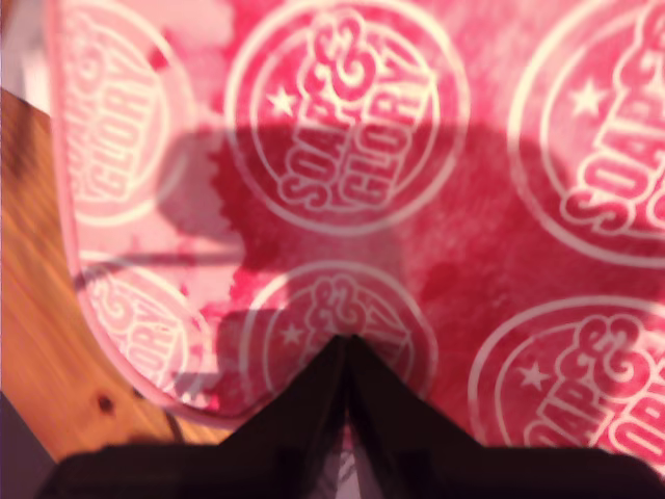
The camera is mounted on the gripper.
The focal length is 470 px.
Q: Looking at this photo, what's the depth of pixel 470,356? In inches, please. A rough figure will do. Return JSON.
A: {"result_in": 5}
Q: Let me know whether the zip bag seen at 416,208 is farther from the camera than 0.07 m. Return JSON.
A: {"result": true}
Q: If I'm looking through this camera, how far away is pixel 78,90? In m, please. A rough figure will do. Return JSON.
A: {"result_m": 0.13}
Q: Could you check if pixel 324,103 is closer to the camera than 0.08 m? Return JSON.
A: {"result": false}
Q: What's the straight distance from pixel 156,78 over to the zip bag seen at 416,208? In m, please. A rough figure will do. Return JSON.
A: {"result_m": 0.08}
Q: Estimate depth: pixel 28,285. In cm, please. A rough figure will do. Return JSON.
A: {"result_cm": 18}
